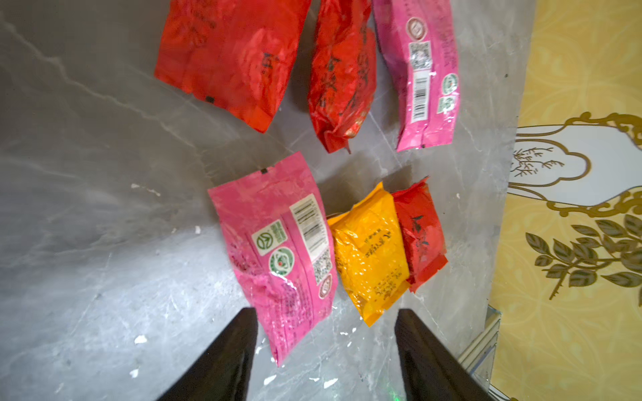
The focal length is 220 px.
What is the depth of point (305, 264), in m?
0.126
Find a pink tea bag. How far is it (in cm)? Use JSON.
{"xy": [277, 236], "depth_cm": 11.6}
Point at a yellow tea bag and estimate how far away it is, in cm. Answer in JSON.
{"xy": [366, 231], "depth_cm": 15.9}
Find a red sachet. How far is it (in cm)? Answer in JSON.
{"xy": [424, 244], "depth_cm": 20.6}
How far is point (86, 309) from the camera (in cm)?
10.5
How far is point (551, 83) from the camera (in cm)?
39.0
